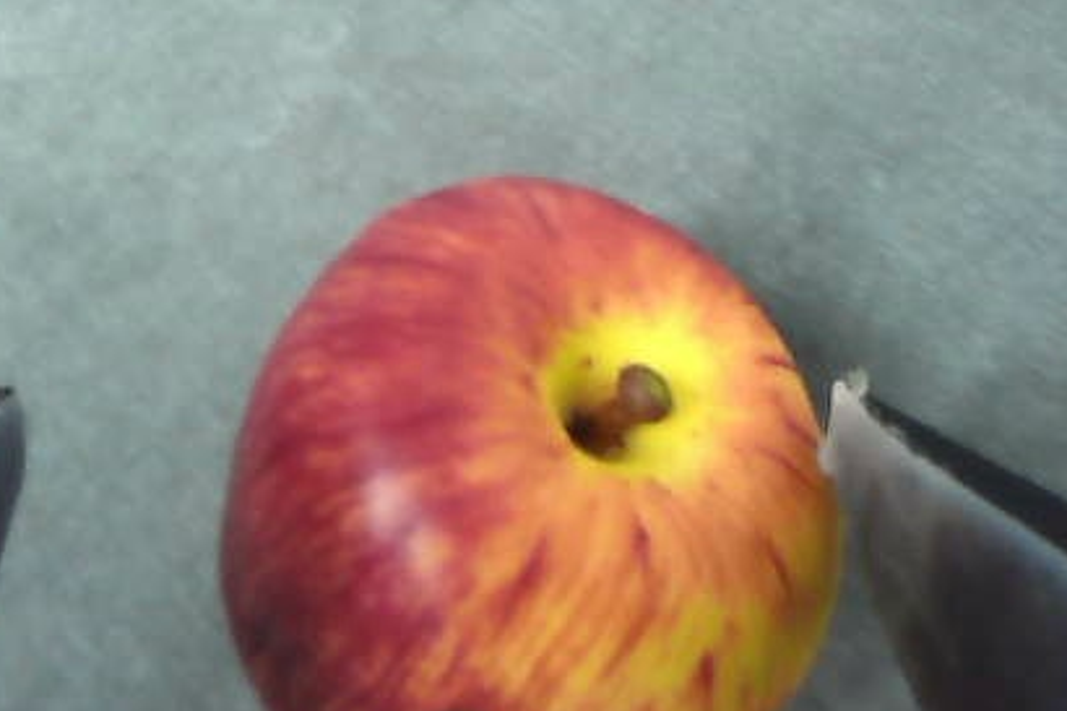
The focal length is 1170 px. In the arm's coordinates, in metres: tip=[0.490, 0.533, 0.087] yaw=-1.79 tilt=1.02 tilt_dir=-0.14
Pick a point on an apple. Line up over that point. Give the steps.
Apple: at (534, 509)
Going straight down, the gripper lands at: (441, 420)
Error right in the picture ≈ 0.011 m
Error up in the picture ≈ -0.017 m
Picture right, in the arm's axes = (cos(yaw), sin(yaw)) = (cos(-1.79), sin(-1.79)) = (-0.217, -0.976)
Picture up, in the arm's axes = (-sin(yaw), cos(yaw)) = (0.976, -0.217)
Move = error right × picture right + error up × picture up = 0.011 × (-0.217, -0.976) + (-0.017) × (0.976, -0.217) = (-0.019, -0.007) m
Target = tip + move = (0.490, 0.533) + (-0.019, -0.007) = (0.471, 0.526) m
Distance to move = √((-0.019)² + (-0.007)²) = 0.02025 m
Lined up before moving (within 0.02 m)? 0.02025 ≥ 0.02, so no
